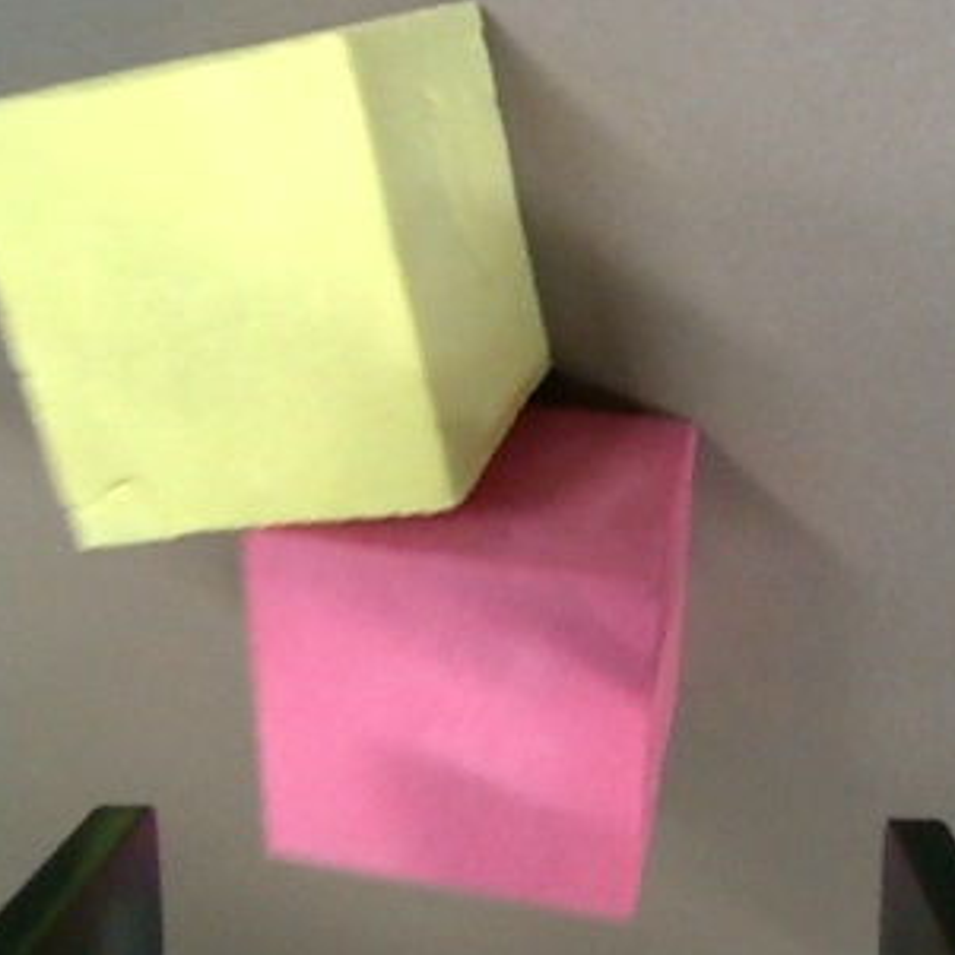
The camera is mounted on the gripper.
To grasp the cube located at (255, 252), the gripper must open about 7.8 centimetres.
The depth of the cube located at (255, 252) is 15.5 centimetres.
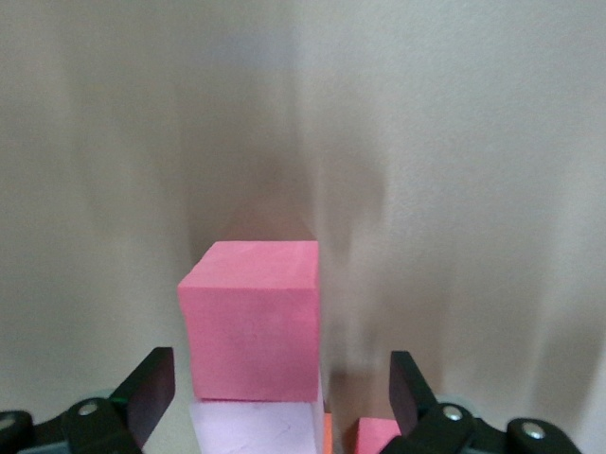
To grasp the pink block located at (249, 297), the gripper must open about 5.8 centimetres.
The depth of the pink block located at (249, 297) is 15.5 centimetres.
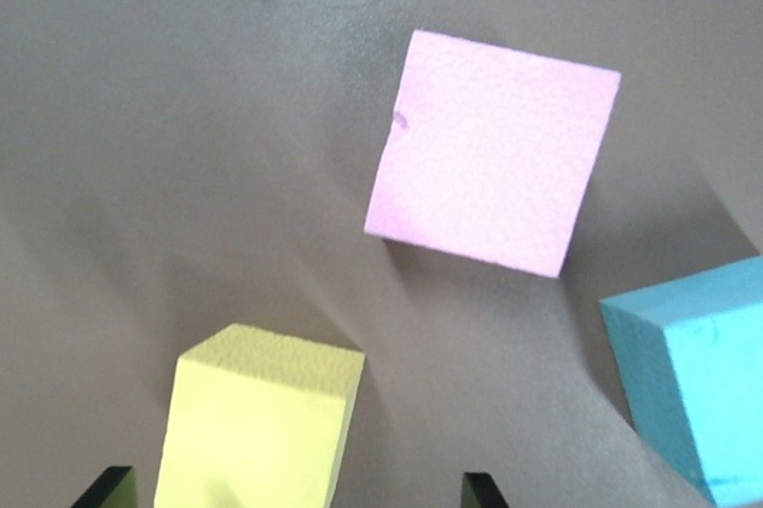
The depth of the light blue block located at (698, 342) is 16.1 centimetres.
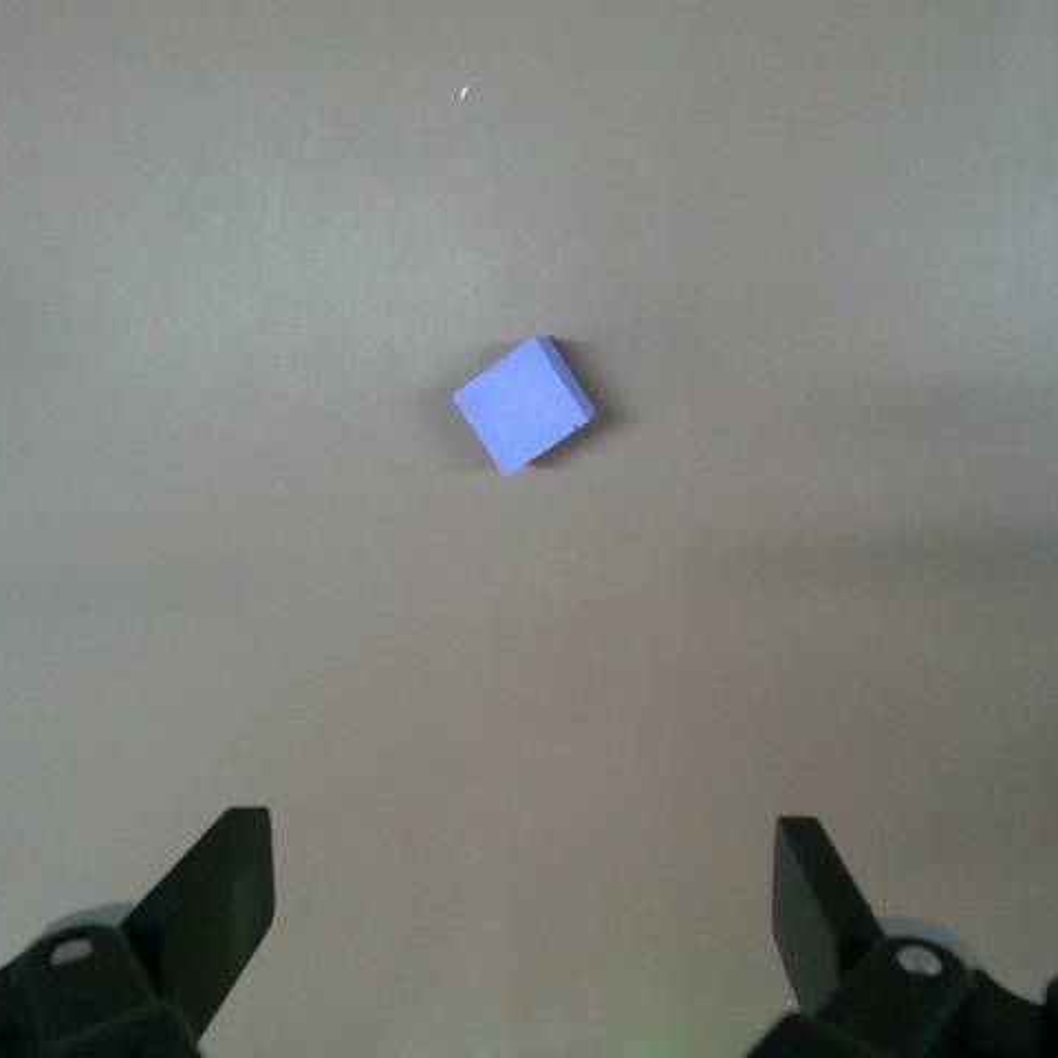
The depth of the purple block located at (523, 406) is 50.4 centimetres.
